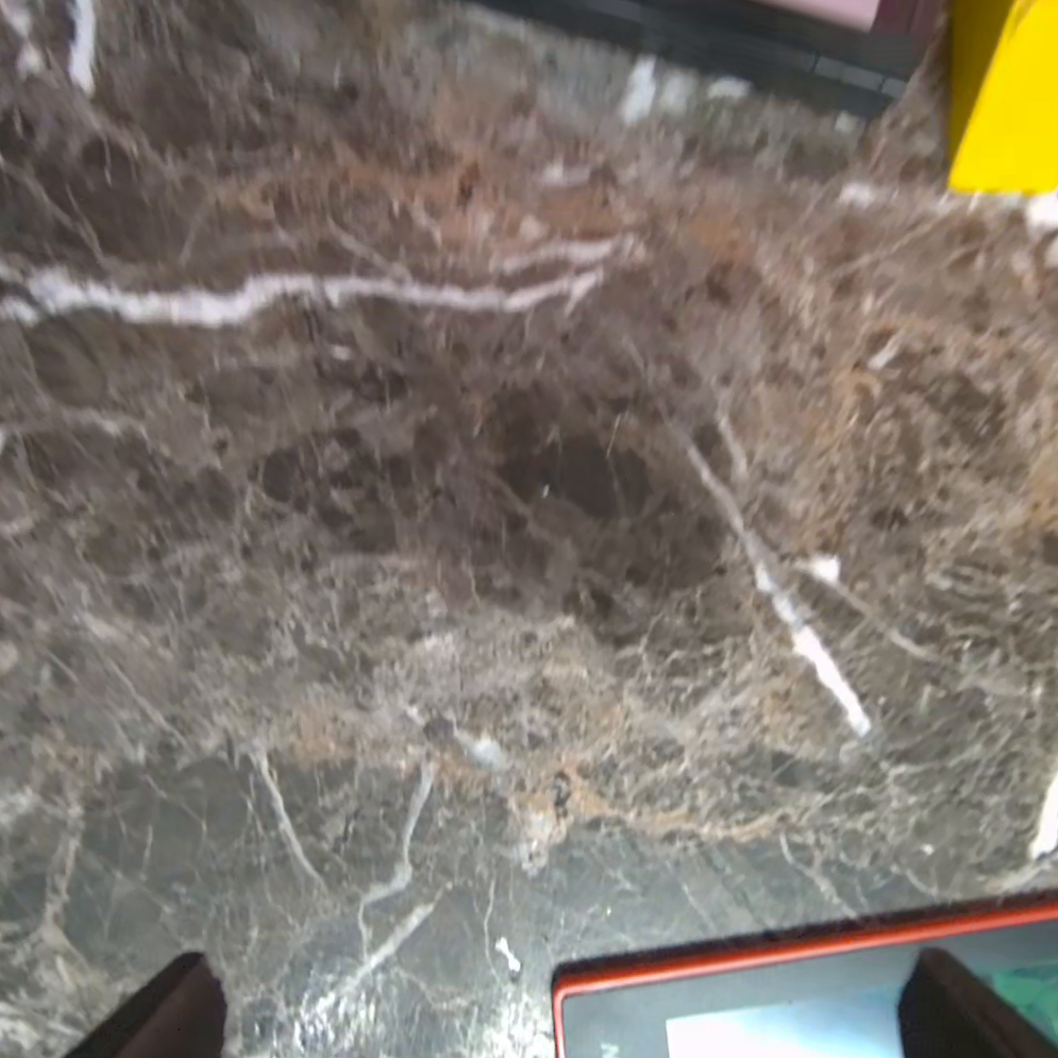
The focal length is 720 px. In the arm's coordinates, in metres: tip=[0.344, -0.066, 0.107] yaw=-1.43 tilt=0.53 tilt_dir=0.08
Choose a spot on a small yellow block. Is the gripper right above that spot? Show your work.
Small yellow block: pixel (1027, 85)
Going straight down, the gripper lands at: (543, 814)
Error right in the image ~ 0.116 m
Error up in the image ~ 0.166 m
Image right, in the arm's axes = (cos(yaw), sin(yaw)) = (cos(-1.43), sin(-1.43)) = (0.140, -0.990)
Image up, in the arm's axes = (-sin(yaw), cos(yaw)) = (0.990, 0.140)
Move = error right * image right + error up * image up = 0.116 * (0.140, -0.990) + 0.166 * (0.990, 0.140) = (0.181, -0.092) m
Target = tip + move = (0.344, -0.066) + (0.181, -0.092) = (0.525, -0.158) m
Length of the move = sqrt(0.181**2 + (-0.092)**2) = 0.203 m
Lined up (within 0.02 m)? 0.203 >= 0.02, so no
